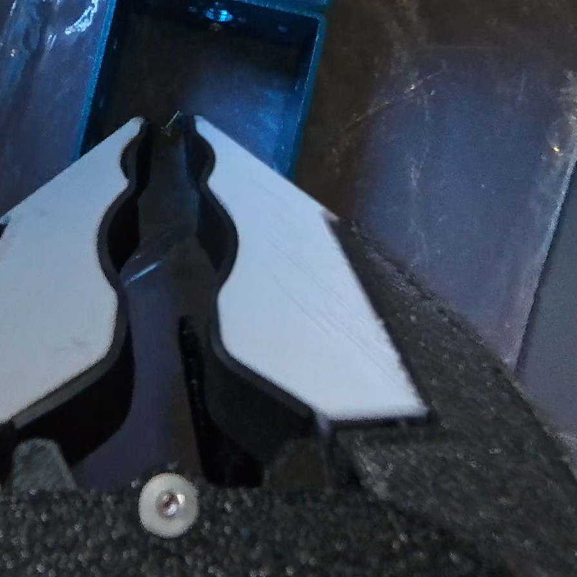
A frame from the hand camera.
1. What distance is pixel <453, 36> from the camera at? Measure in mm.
160 millimeters
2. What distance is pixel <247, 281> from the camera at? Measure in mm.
84 millimeters
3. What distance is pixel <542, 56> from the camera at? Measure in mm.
167 millimeters
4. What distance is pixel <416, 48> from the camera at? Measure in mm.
158 millimeters
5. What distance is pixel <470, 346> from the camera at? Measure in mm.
82 millimeters
